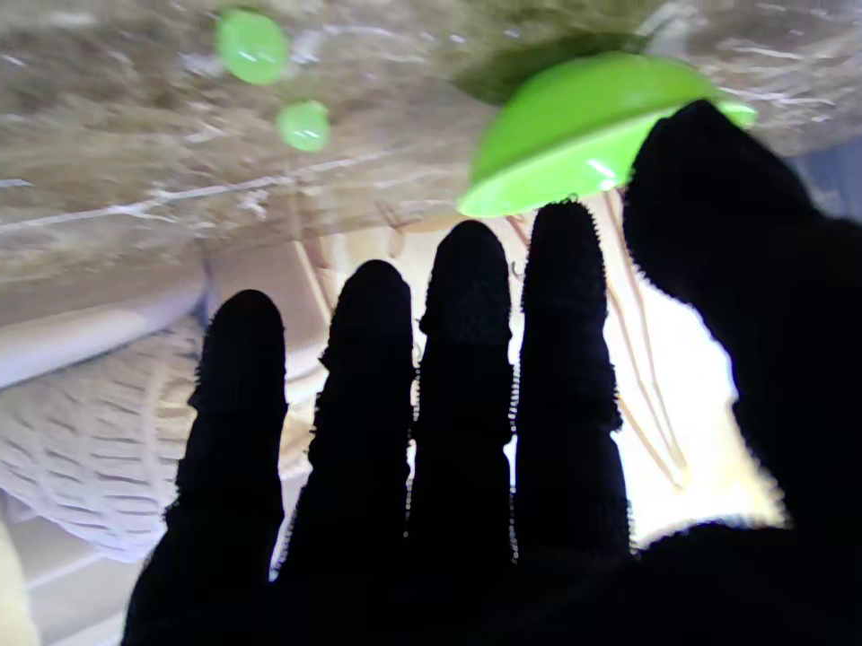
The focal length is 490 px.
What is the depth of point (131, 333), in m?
0.405
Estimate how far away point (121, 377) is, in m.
0.394
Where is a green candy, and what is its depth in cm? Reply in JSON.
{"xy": [250, 34], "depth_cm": 15.2}
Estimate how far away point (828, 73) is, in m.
0.339
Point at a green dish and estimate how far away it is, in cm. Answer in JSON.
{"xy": [561, 142], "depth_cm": 20.4}
